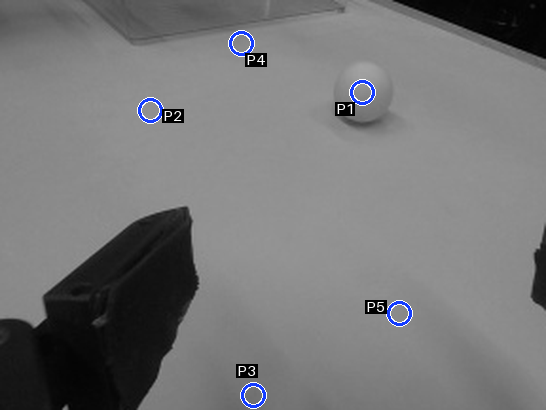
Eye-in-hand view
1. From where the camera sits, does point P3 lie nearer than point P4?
Yes
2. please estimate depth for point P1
About 25.5 cm
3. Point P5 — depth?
About 16.5 cm
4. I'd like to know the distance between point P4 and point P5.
About 30.1 cm
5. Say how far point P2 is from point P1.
About 14.1 cm
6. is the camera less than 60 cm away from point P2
Yes
